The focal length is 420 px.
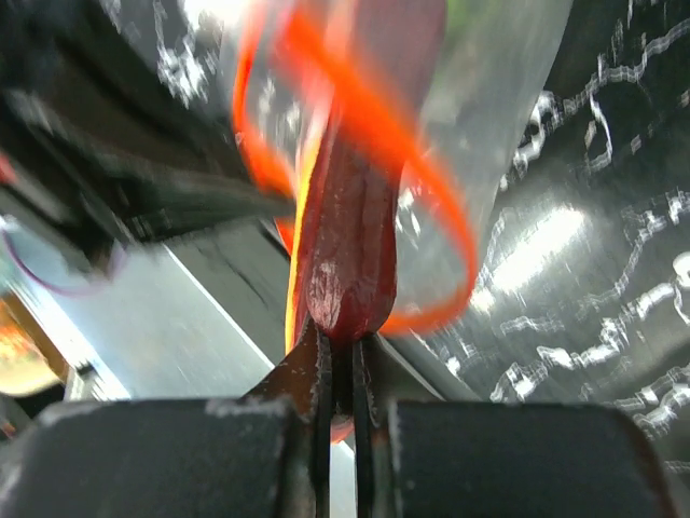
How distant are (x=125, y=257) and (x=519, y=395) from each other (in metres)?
0.514

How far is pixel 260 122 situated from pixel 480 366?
0.282 m

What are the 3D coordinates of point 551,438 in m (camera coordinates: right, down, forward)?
(0.015, 0.013, 0.032)

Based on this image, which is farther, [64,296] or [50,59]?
[64,296]

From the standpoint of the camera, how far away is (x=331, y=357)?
0.102m

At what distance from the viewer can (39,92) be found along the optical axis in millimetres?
118

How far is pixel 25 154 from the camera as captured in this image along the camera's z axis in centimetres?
12.8

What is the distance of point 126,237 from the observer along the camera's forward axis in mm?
177

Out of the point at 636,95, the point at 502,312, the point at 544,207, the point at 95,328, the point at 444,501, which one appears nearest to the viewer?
the point at 444,501

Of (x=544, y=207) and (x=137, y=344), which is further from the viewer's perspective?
(x=137, y=344)

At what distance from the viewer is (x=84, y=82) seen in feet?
0.427

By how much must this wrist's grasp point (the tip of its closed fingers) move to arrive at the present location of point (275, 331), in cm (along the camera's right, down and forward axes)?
(-7.7, 5.4, 30.3)

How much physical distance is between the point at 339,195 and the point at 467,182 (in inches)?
8.08

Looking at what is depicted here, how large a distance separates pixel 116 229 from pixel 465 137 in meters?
0.213

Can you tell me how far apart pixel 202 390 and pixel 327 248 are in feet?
1.742

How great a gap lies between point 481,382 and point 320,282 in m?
0.279

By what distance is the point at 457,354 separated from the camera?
13.73 inches

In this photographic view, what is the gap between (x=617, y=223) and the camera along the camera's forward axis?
0.260 meters

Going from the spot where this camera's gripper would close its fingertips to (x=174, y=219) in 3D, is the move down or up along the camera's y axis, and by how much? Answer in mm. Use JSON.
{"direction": "up", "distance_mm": 39}

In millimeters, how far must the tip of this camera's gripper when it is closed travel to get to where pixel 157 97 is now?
107

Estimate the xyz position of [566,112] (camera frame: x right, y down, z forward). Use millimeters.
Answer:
(133, -92, 256)

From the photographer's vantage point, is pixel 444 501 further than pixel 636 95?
No

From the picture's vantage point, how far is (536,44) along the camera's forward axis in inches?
9.86

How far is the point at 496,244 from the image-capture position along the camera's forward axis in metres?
0.304

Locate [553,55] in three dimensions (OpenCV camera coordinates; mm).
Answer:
(122, -124, 250)

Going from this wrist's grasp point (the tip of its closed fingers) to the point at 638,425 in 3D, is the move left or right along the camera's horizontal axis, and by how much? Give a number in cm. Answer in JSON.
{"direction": "right", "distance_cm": 2.4}

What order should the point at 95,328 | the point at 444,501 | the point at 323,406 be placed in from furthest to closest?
the point at 95,328
the point at 323,406
the point at 444,501
